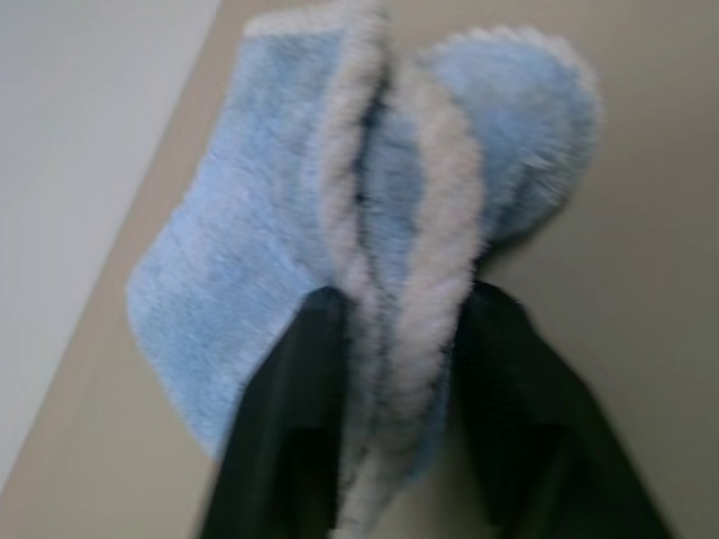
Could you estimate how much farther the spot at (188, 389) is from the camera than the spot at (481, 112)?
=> 5 cm
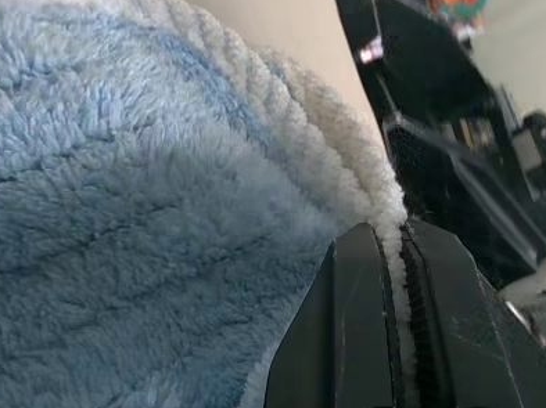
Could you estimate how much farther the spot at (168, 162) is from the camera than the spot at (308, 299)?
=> 3 cm
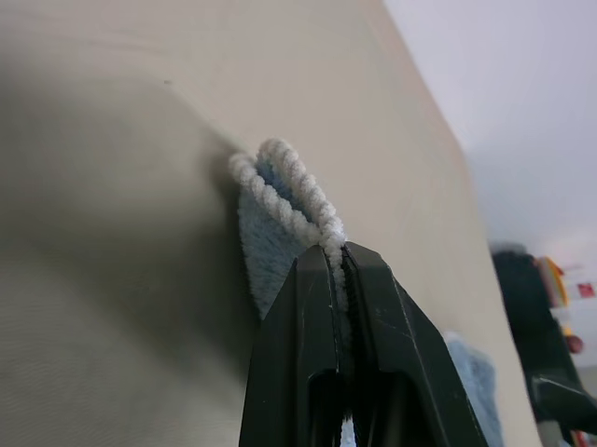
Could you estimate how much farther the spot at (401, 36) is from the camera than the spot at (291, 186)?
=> 58 cm
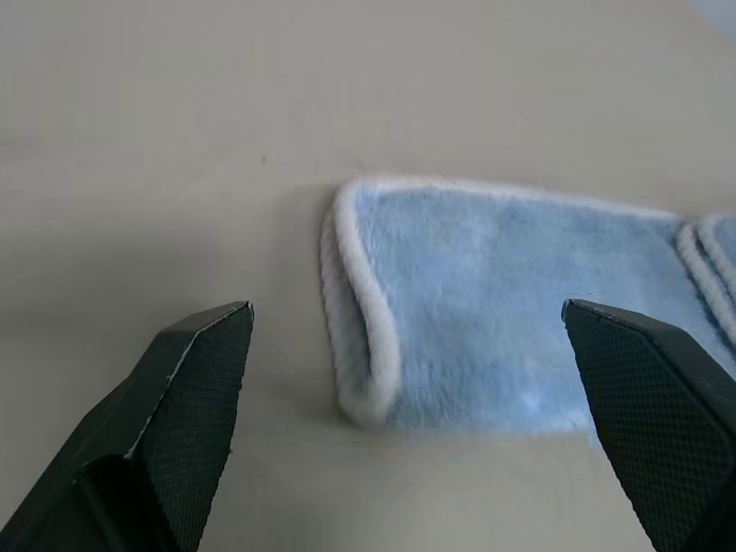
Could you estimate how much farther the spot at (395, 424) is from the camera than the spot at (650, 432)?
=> 7 cm
